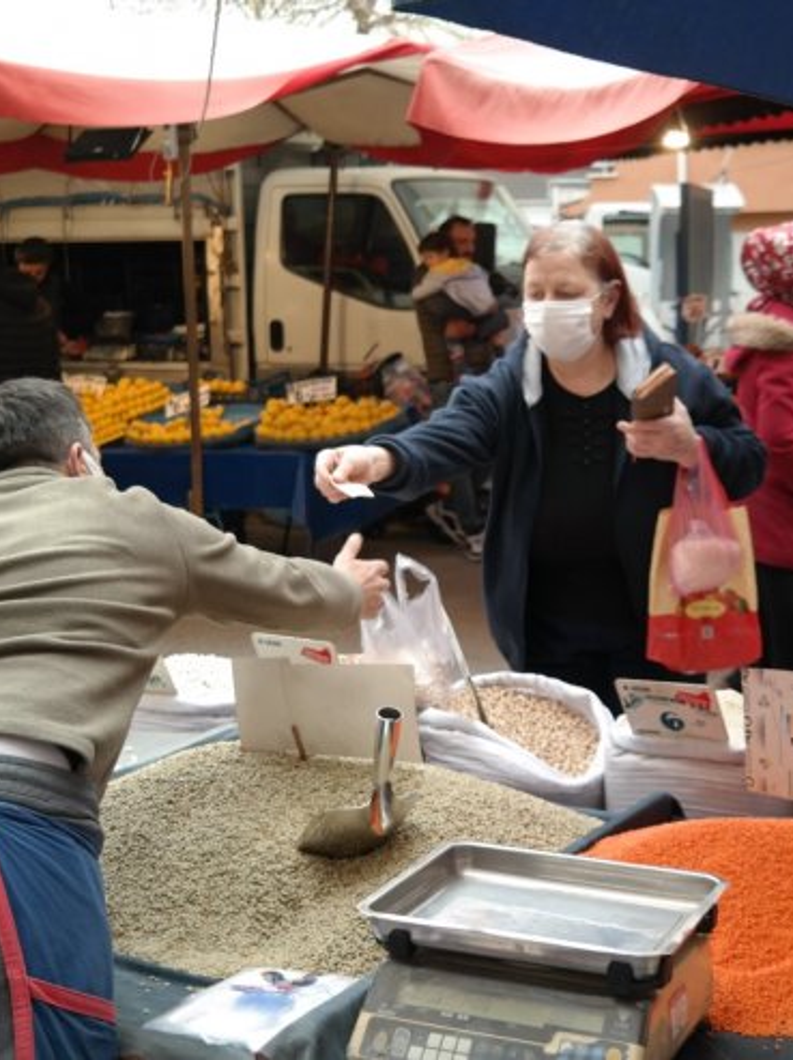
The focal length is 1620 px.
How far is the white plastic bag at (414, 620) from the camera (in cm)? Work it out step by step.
Opposite edges: (375, 615), (469, 684)
Real size ~ 21.8 cm
Apparent size = sqrt((469 - 375)**2 + (684 - 615)**2) = 117 px
Distance = focal length * real size / apparent size = 1620 * 21.8 / 117 = 301.8 cm
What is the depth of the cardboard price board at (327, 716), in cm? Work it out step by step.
Opposite edges: (235, 705), (417, 713)
Real size ~ 31.1 cm
Apparent size = sqrt((417 - 235)**2 + (713 - 705)**2) = 182 px
Distance = focal length * real size / apparent size = 1620 * 31.1 / 182 = 276.8 cm
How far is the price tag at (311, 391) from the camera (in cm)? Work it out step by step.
Opposite edges: (285, 393), (338, 388)
Real size ~ 26.2 cm
Apparent size = sqrt((338 - 285)**2 + (393 - 388)**2) = 53 px
Distance = focal length * real size / apparent size = 1620 * 26.2 / 53 = 800.8 cm
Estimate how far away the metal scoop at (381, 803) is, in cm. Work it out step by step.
Opposite edges: (398, 709), (307, 854)
Real size ~ 25.3 cm
Apparent size = sqrt((398 - 307)**2 + (854 - 709)**2) = 171 px
Distance = focal length * real size / apparent size = 1620 * 25.3 / 171 = 239.7 cm
